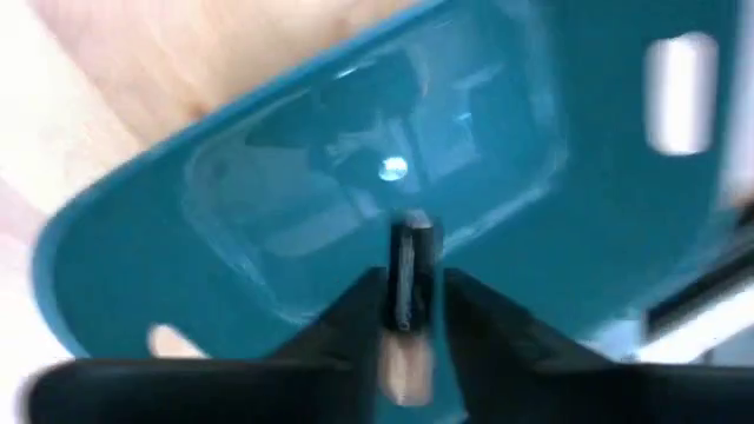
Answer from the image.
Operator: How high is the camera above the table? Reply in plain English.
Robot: The camera is 16.7 cm above the table.
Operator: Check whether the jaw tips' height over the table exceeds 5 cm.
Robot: yep
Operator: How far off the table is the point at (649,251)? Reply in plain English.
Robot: The point at (649,251) is 6.1 cm above the table.
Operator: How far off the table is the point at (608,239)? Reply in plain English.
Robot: Relative to the table, the height of the point at (608,239) is 4.5 cm.
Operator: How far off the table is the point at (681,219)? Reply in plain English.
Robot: Relative to the table, the height of the point at (681,219) is 6.6 cm.
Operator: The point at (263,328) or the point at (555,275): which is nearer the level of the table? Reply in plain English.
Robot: Of the point at (263,328) and the point at (555,275), the point at (263,328) is lower.
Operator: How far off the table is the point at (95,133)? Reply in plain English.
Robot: Relative to the table, the height of the point at (95,133) is 0.0 cm.
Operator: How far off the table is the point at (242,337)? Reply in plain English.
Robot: Measured up from the table, the point at (242,337) is at 3.2 cm.
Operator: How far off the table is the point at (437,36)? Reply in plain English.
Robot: Relative to the table, the height of the point at (437,36) is 0.0 cm.
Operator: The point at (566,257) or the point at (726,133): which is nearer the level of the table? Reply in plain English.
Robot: Of the point at (566,257) and the point at (726,133), the point at (566,257) is lower.
